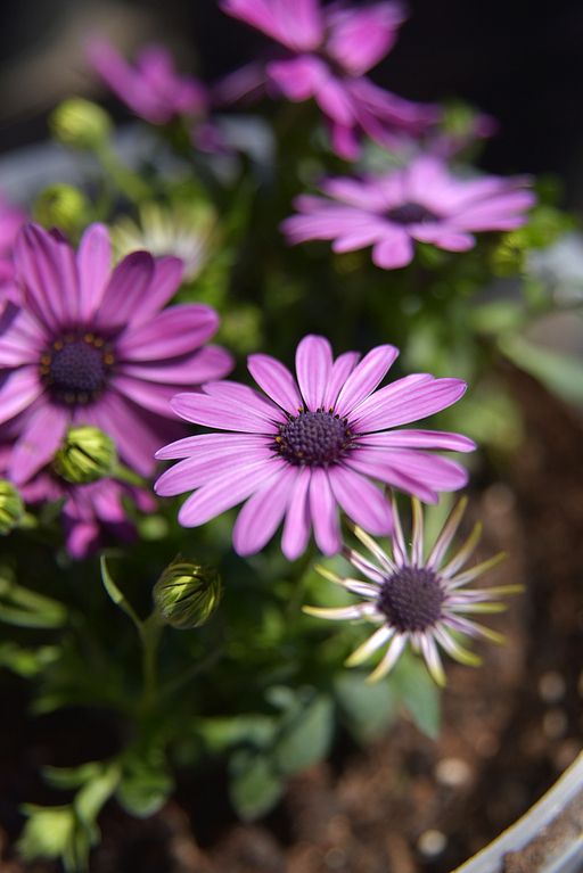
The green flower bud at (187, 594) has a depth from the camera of 197 mm.
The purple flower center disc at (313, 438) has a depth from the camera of 195 mm.
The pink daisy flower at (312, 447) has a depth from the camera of 195 mm.
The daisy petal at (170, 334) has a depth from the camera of 221 mm.
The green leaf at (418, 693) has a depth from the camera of 227 mm.
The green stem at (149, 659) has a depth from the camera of 217 mm.
